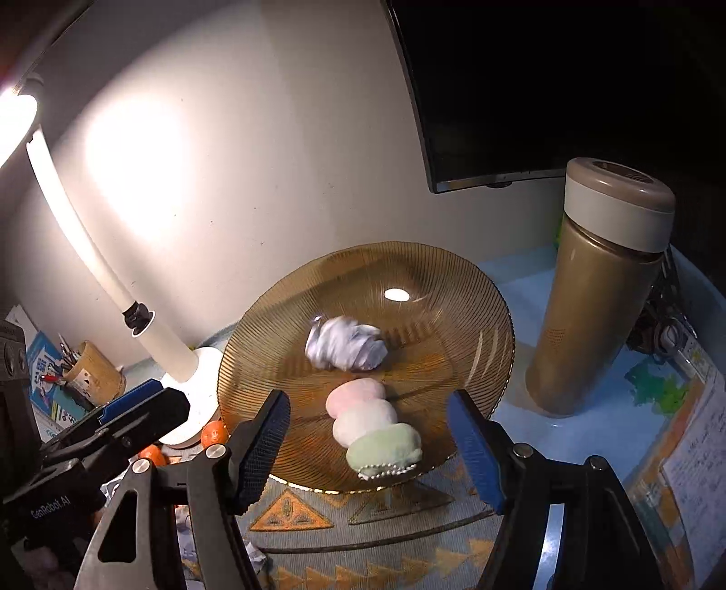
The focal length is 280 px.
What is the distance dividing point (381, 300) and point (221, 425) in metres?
0.234

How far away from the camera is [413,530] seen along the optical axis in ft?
0.573

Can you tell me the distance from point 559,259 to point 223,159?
12.47 inches

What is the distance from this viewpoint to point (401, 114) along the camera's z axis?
9.08 inches

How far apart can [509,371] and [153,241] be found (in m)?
0.407

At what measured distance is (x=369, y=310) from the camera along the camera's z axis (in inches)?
13.39

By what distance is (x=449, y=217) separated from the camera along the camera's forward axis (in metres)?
0.321

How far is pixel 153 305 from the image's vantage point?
0.333m

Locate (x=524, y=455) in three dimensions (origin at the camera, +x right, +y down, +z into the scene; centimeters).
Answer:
(4.7, 4.0, 6.7)

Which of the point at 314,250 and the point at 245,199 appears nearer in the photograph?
the point at 245,199

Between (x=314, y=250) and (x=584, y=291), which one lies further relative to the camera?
(x=314, y=250)

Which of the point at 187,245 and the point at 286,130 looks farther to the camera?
the point at 187,245

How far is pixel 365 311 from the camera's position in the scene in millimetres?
341

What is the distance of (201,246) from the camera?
0.296 m

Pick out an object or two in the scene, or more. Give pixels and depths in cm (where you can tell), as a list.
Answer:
- tan flask (604,295): 11.2 cm
- ribbed amber glass bowl (472,291)
- pen holder (93,375)
- crumpled paper ball (347,348): 25.9 cm
- dark monitor (545,91)
- white desk lamp (182,359): 32.1 cm

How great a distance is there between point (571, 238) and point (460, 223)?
8.82 inches

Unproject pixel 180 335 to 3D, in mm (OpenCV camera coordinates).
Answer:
(-299, 21, 378)

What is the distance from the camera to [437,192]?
19.5cm
